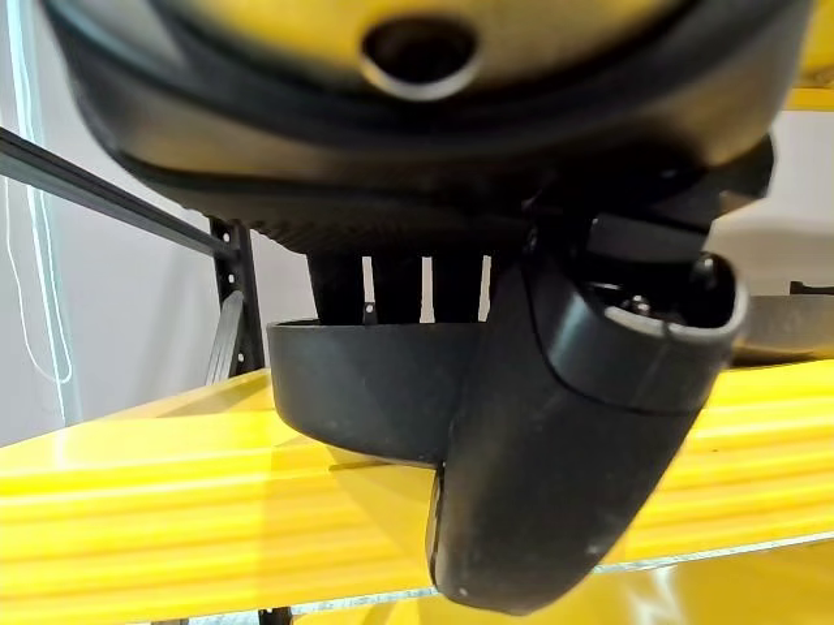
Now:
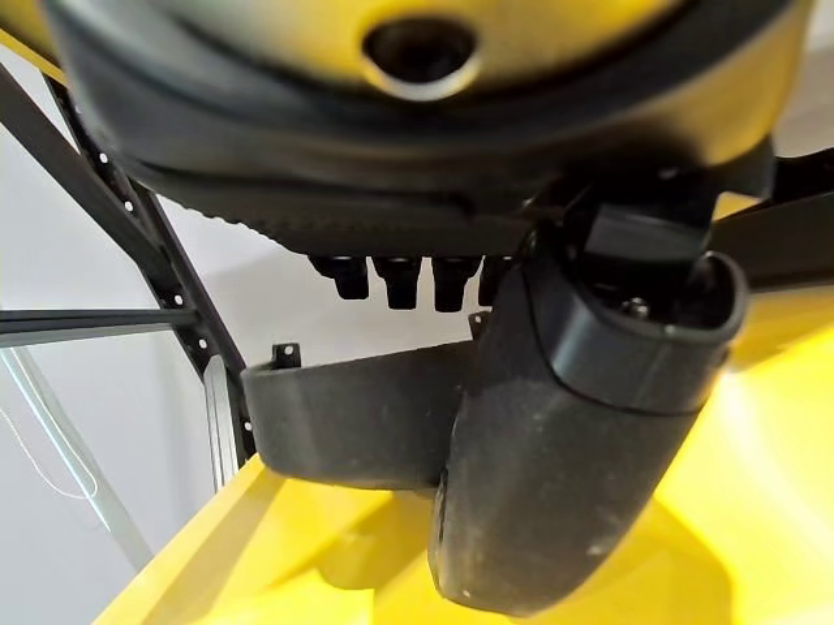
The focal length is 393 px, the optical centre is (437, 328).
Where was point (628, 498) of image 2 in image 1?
on the gripper
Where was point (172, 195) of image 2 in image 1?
on the gripper
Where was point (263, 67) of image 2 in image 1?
on the gripper
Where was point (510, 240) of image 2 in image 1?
on the gripper
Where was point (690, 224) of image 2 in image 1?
on the gripper
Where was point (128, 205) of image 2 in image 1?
hidden
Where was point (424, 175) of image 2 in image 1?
on the gripper
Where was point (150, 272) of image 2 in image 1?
hidden
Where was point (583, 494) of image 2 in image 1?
on the gripper
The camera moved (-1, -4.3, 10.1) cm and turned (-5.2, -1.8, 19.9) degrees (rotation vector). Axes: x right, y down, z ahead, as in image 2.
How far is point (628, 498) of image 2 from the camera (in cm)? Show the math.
Match in image 1: it moves with the camera, so can't triangulate
Depth ≈ 6.8 cm
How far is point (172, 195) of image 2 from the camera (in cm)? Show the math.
Match in image 1: it moves with the camera, so can't triangulate
Depth ≈ 6.0 cm
